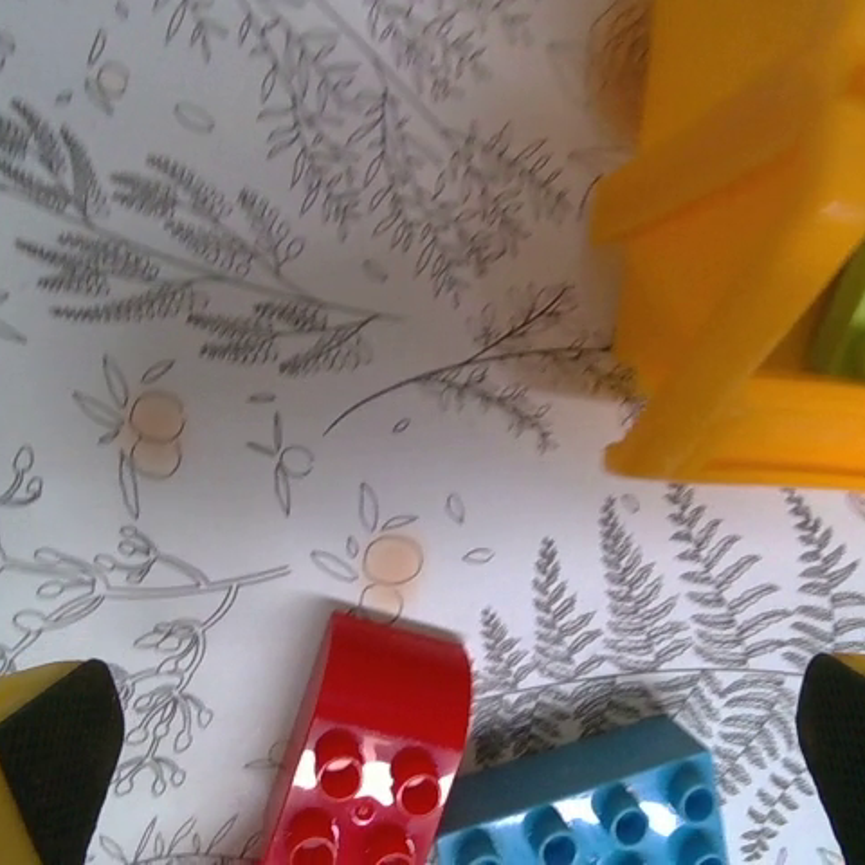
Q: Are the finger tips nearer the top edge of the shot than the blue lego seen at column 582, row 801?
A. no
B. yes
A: B
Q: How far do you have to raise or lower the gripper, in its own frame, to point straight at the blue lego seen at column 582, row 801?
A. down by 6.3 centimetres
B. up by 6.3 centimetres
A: A
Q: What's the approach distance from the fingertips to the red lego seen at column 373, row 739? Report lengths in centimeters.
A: 2.8 centimetres
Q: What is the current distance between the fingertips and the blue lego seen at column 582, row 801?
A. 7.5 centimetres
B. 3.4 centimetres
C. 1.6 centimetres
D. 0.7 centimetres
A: A
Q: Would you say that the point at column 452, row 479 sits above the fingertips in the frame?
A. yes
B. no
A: A
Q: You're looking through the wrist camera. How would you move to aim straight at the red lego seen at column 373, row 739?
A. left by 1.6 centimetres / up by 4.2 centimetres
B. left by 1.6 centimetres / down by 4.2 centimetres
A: B
